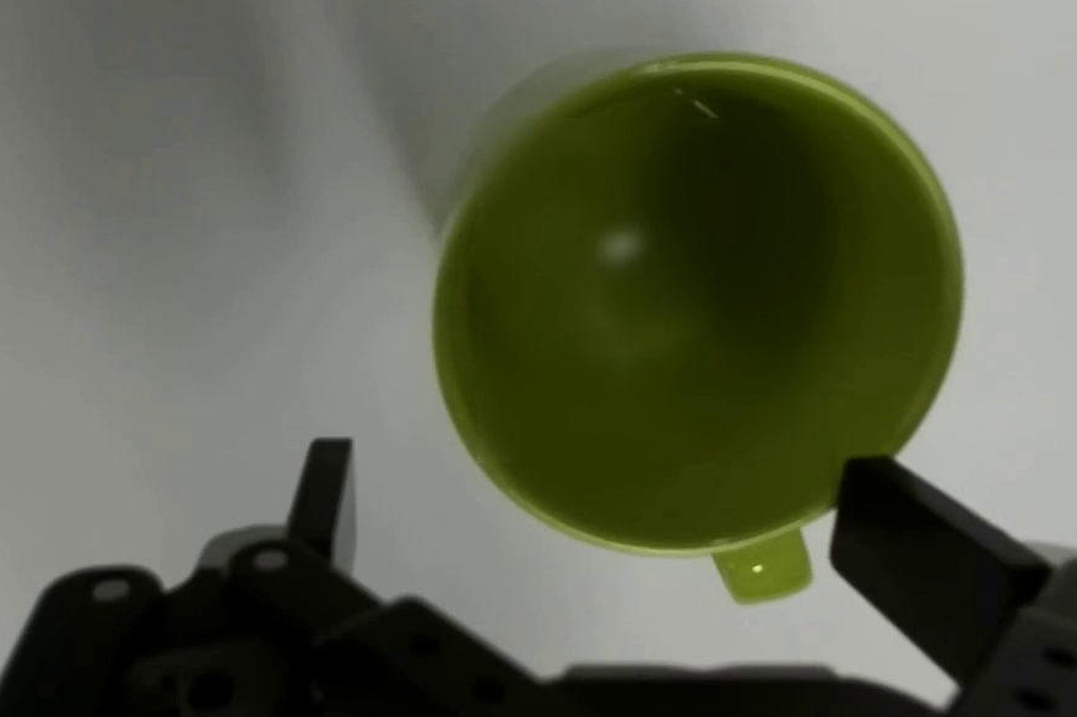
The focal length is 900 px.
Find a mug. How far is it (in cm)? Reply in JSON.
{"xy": [685, 311], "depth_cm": 23.9}
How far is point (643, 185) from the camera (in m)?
0.229
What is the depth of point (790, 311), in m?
0.204
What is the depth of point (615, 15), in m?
0.217
